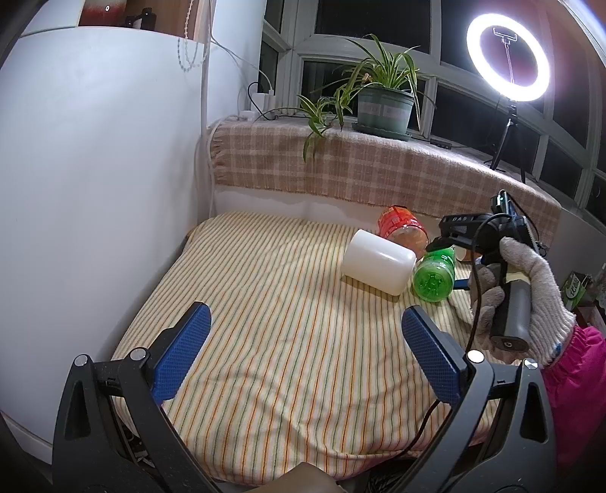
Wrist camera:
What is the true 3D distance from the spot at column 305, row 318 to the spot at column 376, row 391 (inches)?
5.0 in.
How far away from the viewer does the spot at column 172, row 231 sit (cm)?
41.8 cm.
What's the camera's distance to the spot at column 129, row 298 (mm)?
302 mm.
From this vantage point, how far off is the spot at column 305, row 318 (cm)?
28.5 cm.
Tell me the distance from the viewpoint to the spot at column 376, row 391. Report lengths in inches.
7.9 in.
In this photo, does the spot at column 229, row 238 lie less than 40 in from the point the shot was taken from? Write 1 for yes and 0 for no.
1
